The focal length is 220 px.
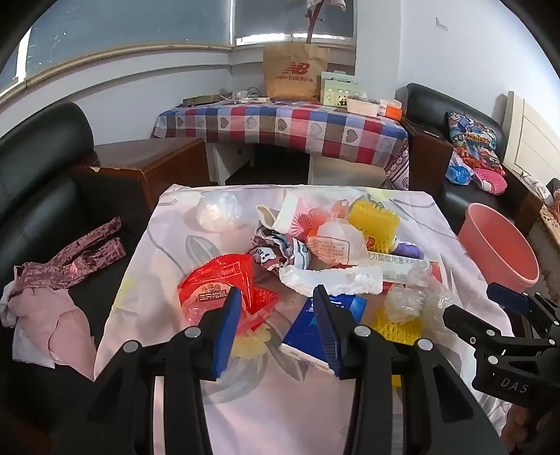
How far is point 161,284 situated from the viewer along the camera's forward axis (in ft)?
0.711

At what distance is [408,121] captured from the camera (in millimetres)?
824

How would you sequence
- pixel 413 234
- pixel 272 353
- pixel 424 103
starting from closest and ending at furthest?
pixel 272 353 → pixel 413 234 → pixel 424 103

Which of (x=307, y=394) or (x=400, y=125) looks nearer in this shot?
(x=307, y=394)

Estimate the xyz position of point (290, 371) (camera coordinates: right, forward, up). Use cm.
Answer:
(1.0, 15.8, -11.4)

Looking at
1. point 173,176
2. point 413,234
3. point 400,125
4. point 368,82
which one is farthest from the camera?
point 368,82

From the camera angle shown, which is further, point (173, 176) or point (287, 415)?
point (173, 176)

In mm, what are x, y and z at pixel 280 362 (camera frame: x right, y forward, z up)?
(2, 165, -108)

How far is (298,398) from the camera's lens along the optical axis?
14.0 centimetres

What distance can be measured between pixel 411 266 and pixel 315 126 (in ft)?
2.534

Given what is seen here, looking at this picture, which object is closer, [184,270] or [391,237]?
[391,237]

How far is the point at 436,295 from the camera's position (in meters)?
0.155

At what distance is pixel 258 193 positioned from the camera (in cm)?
33.6

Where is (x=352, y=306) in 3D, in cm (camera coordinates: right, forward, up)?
(6.7, 17.8, -6.2)

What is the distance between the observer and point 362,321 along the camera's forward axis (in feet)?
0.629

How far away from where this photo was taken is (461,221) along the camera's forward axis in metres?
0.710

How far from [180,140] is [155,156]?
94 millimetres

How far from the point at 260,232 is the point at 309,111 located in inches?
30.73

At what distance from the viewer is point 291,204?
0.717ft

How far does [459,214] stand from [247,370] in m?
1.006

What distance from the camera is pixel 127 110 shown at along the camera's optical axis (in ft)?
2.542

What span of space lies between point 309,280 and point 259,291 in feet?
0.161
